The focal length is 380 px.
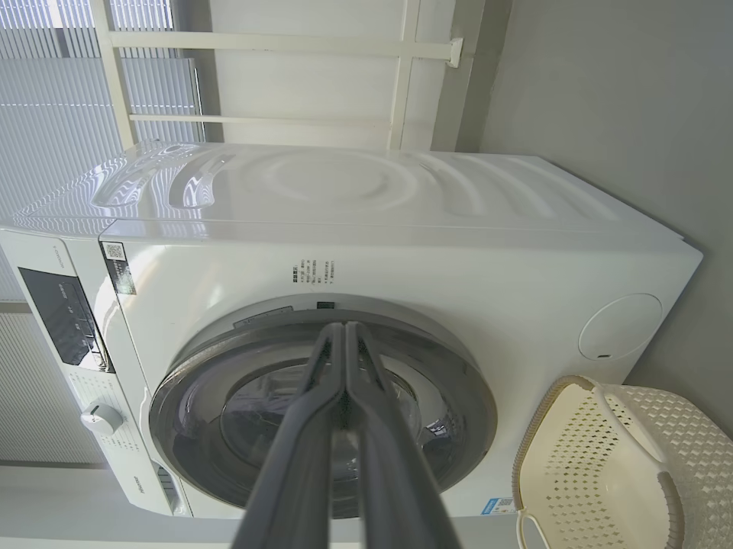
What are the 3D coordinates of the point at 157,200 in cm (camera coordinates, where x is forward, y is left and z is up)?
(43.9, 25.8, 9.2)

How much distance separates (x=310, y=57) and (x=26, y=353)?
154.3cm

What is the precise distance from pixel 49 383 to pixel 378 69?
1.75 metres

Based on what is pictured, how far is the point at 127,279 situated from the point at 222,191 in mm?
163

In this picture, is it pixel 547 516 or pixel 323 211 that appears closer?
pixel 323 211

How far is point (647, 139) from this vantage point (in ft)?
1.74

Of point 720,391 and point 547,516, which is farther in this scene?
point 547,516

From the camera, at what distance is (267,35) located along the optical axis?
37.65 inches

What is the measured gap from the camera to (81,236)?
1.170 ft

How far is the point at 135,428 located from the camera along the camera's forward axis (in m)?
0.49

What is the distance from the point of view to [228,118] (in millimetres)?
1053

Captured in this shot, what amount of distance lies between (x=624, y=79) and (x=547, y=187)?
0.659 feet

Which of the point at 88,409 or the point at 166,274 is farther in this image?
the point at 88,409

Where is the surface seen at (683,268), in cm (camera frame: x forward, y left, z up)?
(42.5, -34.5, 0.7)

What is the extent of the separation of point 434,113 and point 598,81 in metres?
0.58

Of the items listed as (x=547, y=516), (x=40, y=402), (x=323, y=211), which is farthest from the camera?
(x=40, y=402)

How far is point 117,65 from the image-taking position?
2.961ft

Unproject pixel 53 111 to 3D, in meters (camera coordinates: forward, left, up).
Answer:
(0.979, 0.905, 0.474)

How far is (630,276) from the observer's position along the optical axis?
425 mm

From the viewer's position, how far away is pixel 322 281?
1.294ft

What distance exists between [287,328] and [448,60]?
970 millimetres

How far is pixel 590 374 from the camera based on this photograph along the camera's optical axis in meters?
0.50

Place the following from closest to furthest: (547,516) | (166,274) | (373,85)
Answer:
(166,274) → (547,516) → (373,85)
